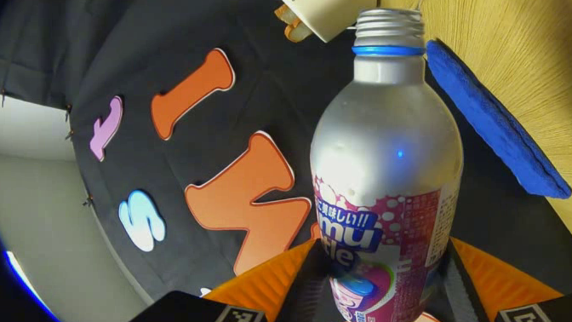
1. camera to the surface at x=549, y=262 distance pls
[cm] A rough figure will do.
From where the picture was taken, the surface at x=549, y=262 is about 33 cm away.
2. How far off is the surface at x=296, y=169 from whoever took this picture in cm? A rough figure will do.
The distance from the camera to the surface at x=296, y=169 comes out to 58 cm.
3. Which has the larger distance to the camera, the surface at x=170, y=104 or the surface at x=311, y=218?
Given the surface at x=170, y=104 and the surface at x=311, y=218, the farther one from the lens is the surface at x=170, y=104.
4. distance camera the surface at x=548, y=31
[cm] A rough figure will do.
The surface at x=548, y=31 is at a depth of 11 cm.
